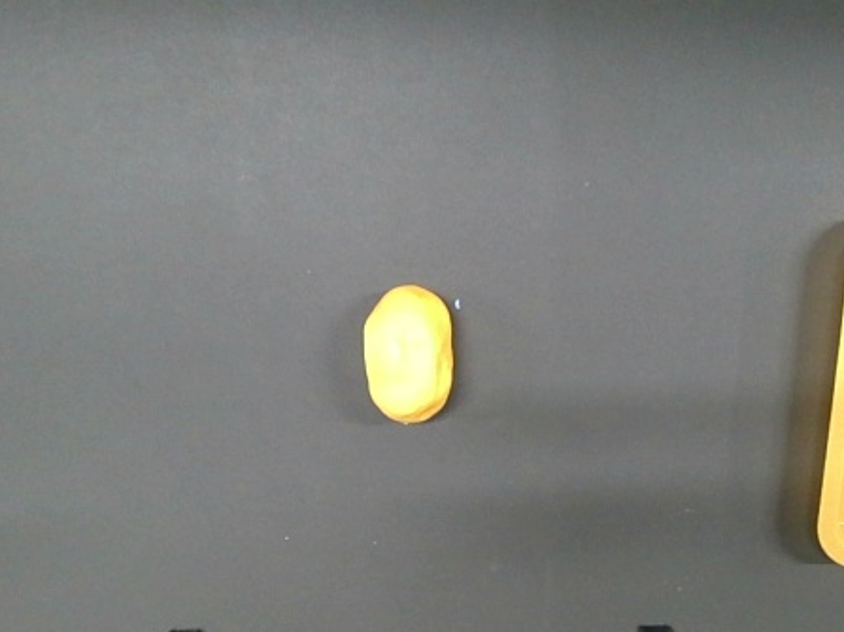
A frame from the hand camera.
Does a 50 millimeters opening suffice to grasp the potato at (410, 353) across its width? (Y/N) N
